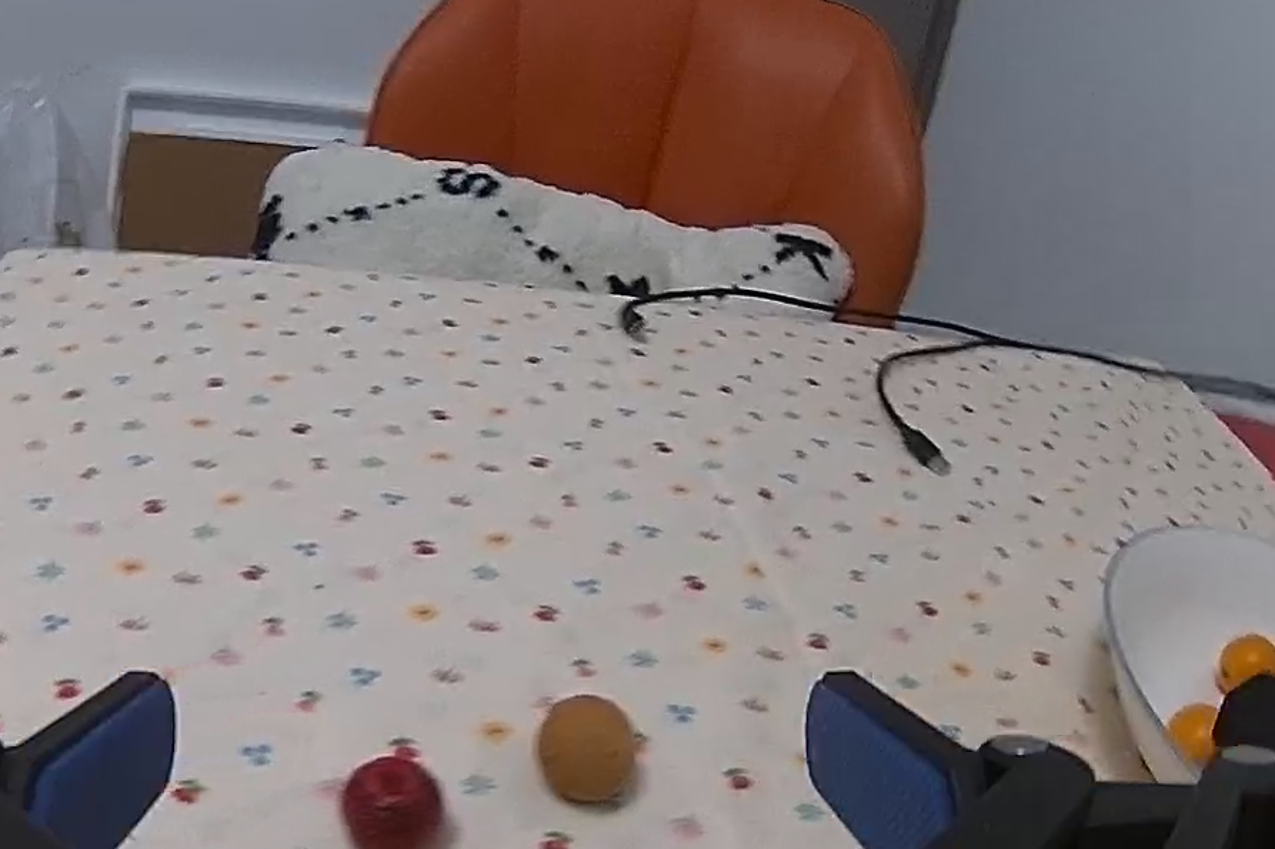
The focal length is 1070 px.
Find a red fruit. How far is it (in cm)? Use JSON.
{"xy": [391, 802], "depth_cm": 22.3}
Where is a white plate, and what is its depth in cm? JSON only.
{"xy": [1177, 590], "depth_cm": 33.5}
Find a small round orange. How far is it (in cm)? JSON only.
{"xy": [1240, 654], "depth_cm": 30.9}
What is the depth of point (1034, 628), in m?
0.347
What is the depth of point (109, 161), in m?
1.567
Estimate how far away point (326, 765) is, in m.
0.250
